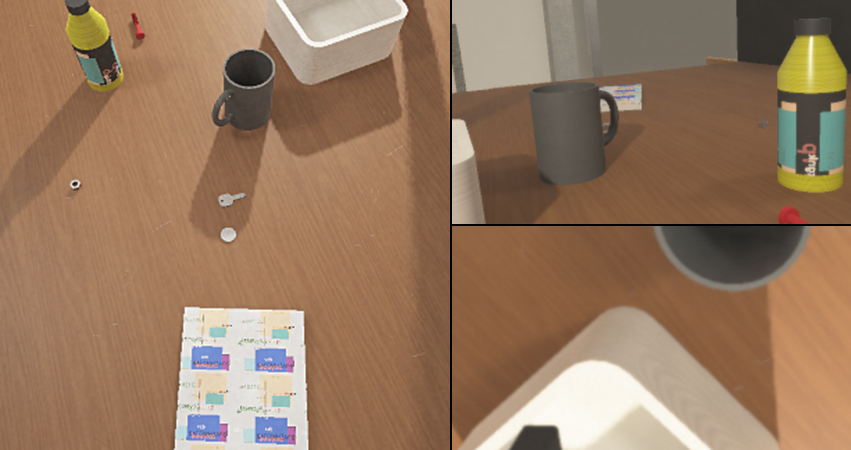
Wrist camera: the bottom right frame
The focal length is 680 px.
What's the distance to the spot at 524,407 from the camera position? That's 0.370 m.
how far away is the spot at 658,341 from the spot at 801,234 About 0.132 m, straight-line.
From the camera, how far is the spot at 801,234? 0.300 m, roughly.
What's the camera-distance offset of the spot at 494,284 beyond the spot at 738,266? The gap is 0.098 m.
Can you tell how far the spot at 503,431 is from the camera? It's about 0.378 m away.
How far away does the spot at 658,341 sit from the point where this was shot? Depth: 0.406 m.
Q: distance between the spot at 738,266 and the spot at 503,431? I get 0.154 m.
